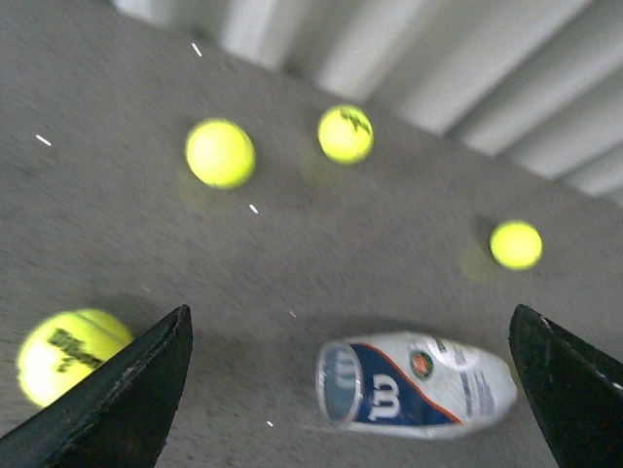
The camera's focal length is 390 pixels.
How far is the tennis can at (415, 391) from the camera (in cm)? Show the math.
True size ≈ 9.5 cm
Edges: (410, 438), (422, 333)
Size in pixels = √((422 - 410)² + (438 - 333)²) = 106 px
Distance = focal length · true size / size in pixels = 390 · 9.5 / 106 = 35.0 cm
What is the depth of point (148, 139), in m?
0.414
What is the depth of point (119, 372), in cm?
7.3
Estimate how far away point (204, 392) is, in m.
0.330
